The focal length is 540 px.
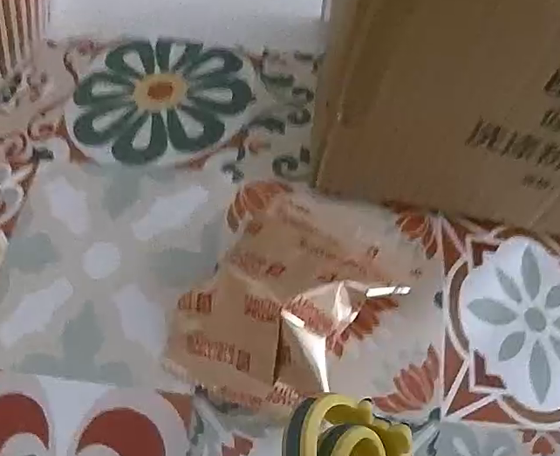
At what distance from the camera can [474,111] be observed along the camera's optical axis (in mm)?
178

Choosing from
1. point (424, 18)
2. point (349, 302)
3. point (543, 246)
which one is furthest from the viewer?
point (543, 246)

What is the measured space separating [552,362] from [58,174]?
0.770 feet

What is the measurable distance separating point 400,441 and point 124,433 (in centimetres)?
10.7

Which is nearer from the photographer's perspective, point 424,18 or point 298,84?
point 424,18

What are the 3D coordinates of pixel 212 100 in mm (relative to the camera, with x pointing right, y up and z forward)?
(-34, 65, 264)

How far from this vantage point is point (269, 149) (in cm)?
24.9

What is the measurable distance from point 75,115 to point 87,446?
6.33 inches

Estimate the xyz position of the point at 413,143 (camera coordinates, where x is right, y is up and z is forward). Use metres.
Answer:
(0.049, 0.033, 0.197)

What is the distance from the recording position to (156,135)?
249 mm

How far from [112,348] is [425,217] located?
144 millimetres

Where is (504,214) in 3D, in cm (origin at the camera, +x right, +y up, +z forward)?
(9.8, 0.9, 22.4)

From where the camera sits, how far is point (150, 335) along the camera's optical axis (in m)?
0.195

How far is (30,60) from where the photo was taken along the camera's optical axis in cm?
27.6

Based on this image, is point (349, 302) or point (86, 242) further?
point (86, 242)

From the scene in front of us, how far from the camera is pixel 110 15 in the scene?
0.302 meters

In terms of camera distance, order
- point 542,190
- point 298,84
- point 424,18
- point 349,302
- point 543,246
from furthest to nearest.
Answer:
point 298,84, point 543,246, point 542,190, point 349,302, point 424,18

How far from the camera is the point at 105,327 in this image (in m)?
0.195

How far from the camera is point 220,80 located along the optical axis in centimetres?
27.2

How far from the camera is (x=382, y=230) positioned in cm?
23.0

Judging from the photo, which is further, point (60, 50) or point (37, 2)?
point (60, 50)

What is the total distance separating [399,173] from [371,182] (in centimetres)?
1.3

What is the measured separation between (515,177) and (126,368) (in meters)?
0.168
